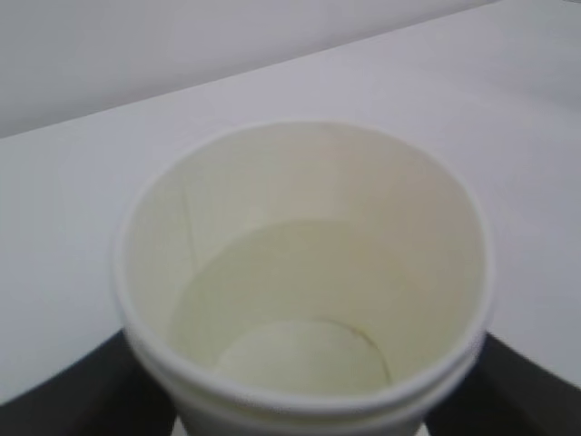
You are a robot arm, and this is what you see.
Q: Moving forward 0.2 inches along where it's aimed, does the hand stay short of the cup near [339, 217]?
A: Yes.
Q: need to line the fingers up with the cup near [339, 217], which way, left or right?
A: Right.
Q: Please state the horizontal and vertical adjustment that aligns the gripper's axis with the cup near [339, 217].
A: 0.5 inches to the right; 0.9 inches up.
